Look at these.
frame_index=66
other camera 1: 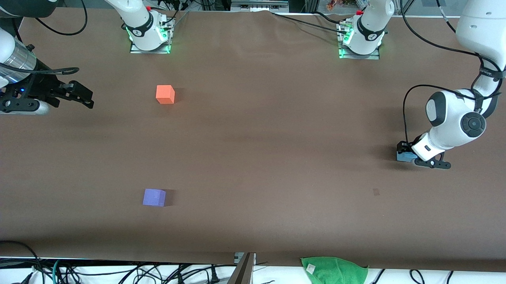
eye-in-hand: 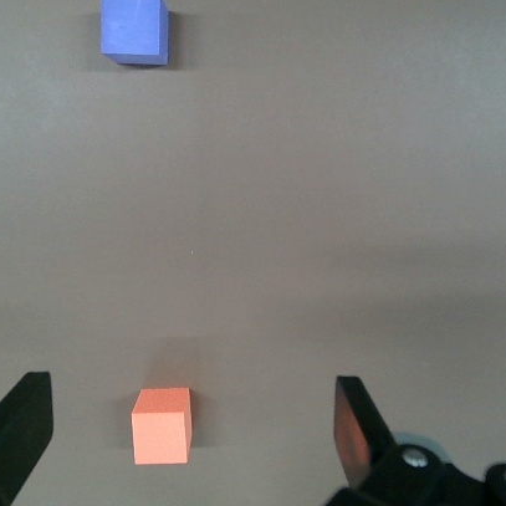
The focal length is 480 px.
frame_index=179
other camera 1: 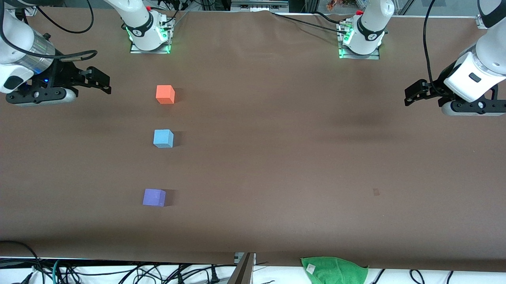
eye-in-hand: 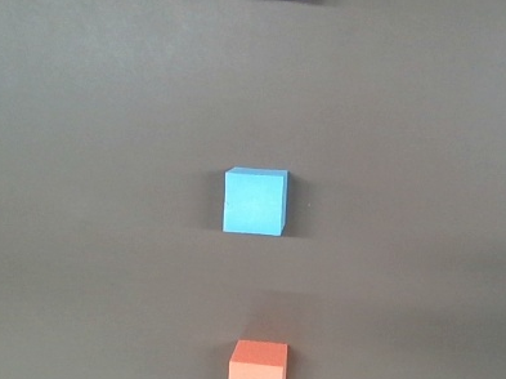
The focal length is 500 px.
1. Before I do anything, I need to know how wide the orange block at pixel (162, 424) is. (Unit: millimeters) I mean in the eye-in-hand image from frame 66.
68 millimetres
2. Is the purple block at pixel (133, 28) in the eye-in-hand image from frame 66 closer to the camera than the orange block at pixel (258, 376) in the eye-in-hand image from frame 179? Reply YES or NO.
YES
